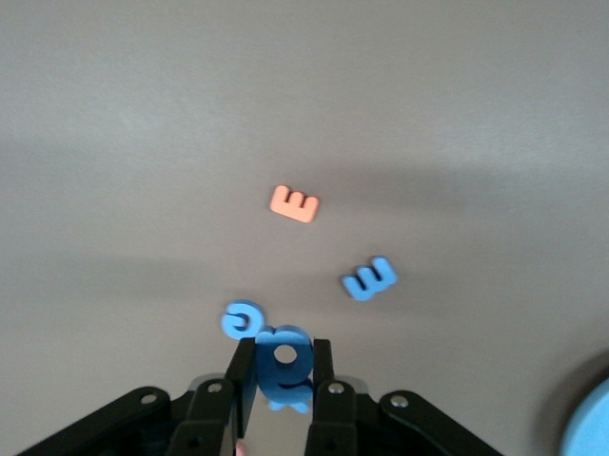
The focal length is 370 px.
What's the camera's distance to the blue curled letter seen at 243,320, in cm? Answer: 29.1
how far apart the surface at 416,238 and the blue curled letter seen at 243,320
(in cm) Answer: 15.1
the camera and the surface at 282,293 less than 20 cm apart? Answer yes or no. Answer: no
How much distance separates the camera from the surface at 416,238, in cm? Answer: 28.9
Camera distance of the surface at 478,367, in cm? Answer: 31.4
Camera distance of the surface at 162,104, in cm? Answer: 26.3
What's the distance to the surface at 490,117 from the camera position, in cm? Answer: 27.1
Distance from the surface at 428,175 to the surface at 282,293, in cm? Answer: 14.6
